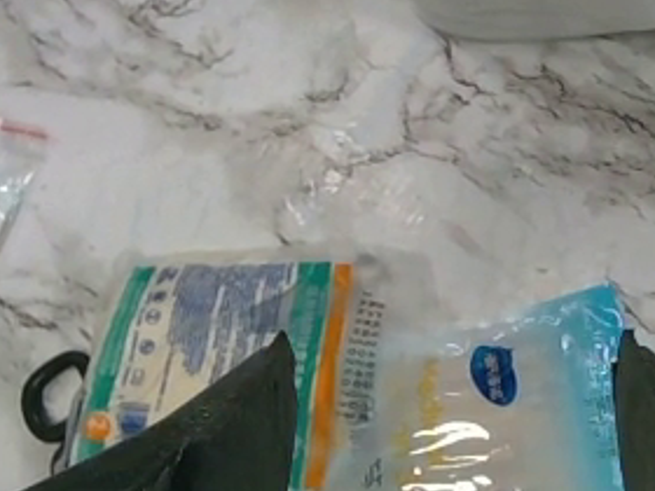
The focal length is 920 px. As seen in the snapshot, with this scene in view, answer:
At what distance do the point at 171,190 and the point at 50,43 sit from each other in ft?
0.306

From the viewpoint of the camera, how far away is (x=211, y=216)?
36.9cm

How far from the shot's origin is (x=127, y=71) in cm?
39.9

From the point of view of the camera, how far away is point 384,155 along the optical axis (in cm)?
35.1

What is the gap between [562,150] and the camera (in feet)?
1.074

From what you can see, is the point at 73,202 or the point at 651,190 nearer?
the point at 651,190

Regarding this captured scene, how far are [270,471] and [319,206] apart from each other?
0.226 metres

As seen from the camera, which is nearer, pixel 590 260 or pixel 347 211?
pixel 590 260

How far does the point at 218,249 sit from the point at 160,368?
2.03 inches

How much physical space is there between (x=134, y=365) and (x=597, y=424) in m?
0.164

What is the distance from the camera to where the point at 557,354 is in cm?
30.6

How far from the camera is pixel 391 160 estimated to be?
35.0 centimetres

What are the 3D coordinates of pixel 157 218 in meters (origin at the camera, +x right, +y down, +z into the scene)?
(-0.065, -0.010, 0.377)

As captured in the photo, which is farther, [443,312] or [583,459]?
[443,312]

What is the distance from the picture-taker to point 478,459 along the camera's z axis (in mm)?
296

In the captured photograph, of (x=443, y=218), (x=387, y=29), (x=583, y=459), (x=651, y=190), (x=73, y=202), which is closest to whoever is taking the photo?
(x=583, y=459)

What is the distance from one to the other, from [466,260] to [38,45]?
213 millimetres

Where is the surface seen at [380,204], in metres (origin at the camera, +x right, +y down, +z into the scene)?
(0.020, -0.015, 0.347)

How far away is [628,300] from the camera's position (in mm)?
307

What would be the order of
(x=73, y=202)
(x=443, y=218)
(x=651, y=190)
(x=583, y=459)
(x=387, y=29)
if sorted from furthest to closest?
(x=73, y=202)
(x=387, y=29)
(x=443, y=218)
(x=651, y=190)
(x=583, y=459)

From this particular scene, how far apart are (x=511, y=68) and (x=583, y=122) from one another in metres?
0.036

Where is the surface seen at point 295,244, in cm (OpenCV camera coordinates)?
(-1.1, 0.0, 35.4)

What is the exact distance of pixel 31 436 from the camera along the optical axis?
372 millimetres
